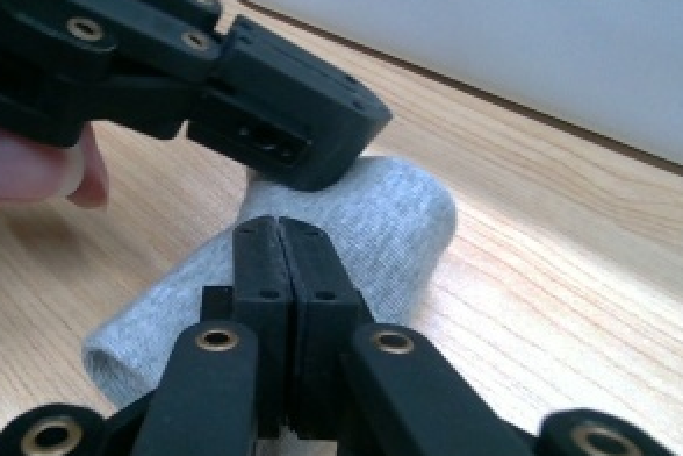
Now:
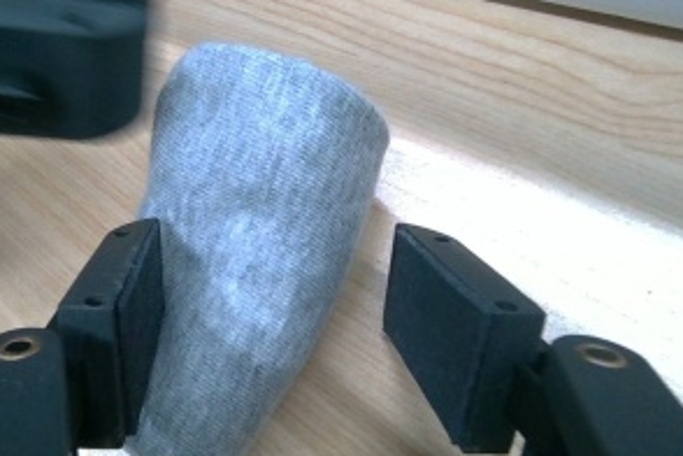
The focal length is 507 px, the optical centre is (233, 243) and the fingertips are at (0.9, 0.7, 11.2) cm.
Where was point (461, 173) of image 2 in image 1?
[494, 225]
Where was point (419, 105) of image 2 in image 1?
[458, 171]
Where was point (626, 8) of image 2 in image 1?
[616, 132]
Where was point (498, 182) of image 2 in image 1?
[525, 236]
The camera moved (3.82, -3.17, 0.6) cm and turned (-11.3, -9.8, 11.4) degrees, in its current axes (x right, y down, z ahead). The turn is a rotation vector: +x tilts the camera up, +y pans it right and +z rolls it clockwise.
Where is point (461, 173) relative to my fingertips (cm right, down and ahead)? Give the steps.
Match in image 1: (494, 225)
Lens distortion: small
With the camera's turn undone = (494, 225) rotated by (11.3, 9.8, -11.4) degrees = (608, 45)
Parallax in x = 608 - 461 = 147 px
Pixels from centre = 608 - 233 = 375 px
Depth = (focal length · move right - pixels from centre · move ahead) / parallax = (507 · 3.82 - 375 · 0.6) / 147 = (1936.74 - 225) / 147 = 1711.74 / 147 = 11.6 cm
Right of the camera = (x - centre x) · depth / focal length = (461 - 233) · 11.6 / 507 = 5.2 cm
Down from the camera = (y - centre y) · depth / focal length = (173 - 243) · 11.6 / 507 = -1.6 cm
Offset = (right, down, depth) - fingertips = (5.2, -1.6, 11.6) - (0.9, 0.7, 11.2) = (4.3, -2.3, 0.4) cm
Between the fingers? no
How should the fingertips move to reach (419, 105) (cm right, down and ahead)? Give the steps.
Match in image 1: (458, 171)
Lens distortion: small
With the camera's turn undone = (458, 171) rotated by (11.3, 9.8, -11.4) degrees = (556, -9)
Parallax in x = 556 - 419 = 137 px
Pixels from centre = 556 - 233 = 323 px
Depth = (focal length · move right - pixels from centre · move ahead) / parallax = (507 · 3.82 - 323 · 0.6) / 137 = (1936.74 - 193.8) / 137 = 1742.94 / 137 = 12.7 cm
Right of the camera = (x - centre x) · depth / focal length = (419 - 233) · 12.7 / 507 = 4.7 cm
Down from the camera = (y - centre y) · depth / focal length = (105 - 243) · 12.7 / 507 = -3.5 cm
Offset = (right, down, depth) - fingertips = (4.7, -3.5, 12.7) - (0.9, 0.7, 11.2) = (3.8, -4.2, 1.5) cm
Between the fingers? no
